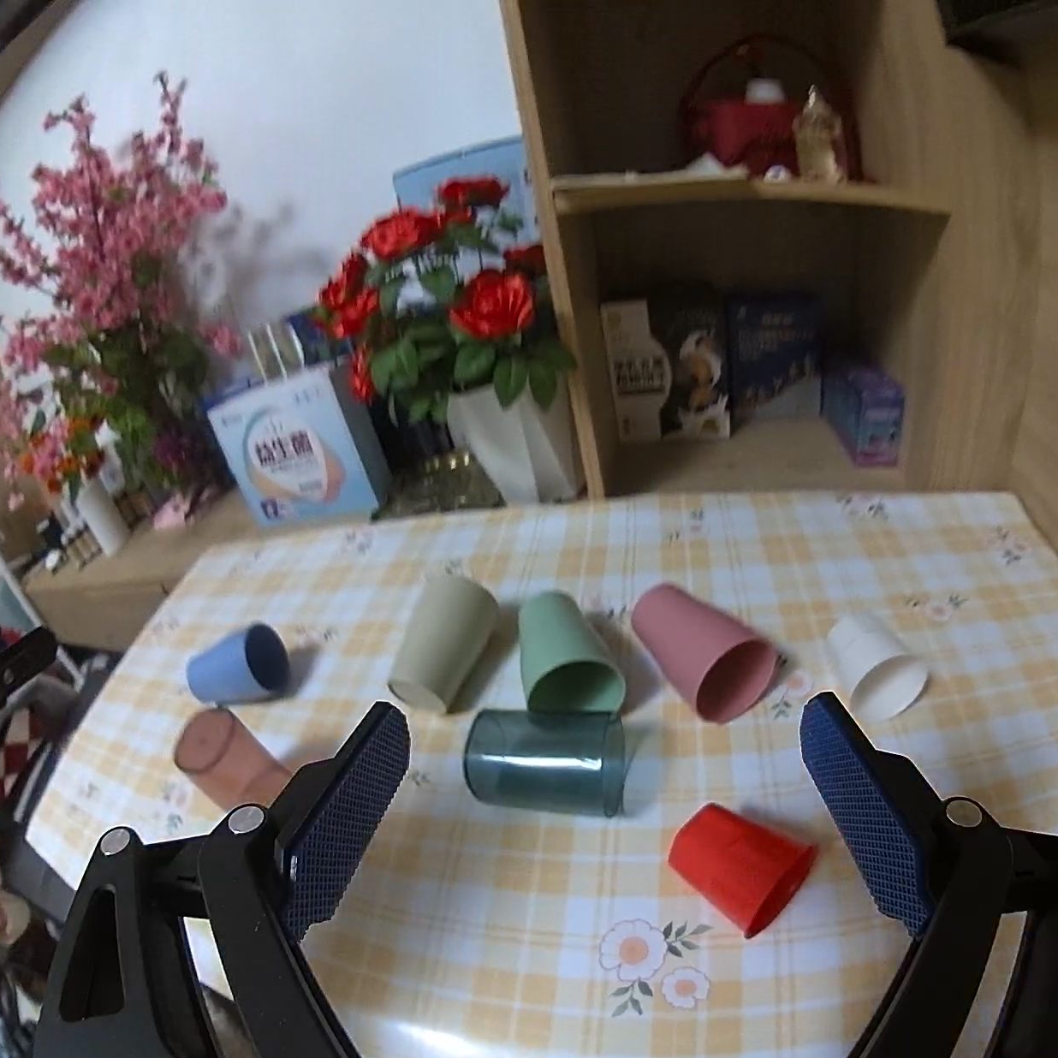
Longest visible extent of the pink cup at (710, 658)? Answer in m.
Roughly 0.12 m
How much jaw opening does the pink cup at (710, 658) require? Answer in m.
Roughly 0.06 m
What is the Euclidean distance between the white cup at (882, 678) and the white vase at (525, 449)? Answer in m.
Roughly 0.46 m
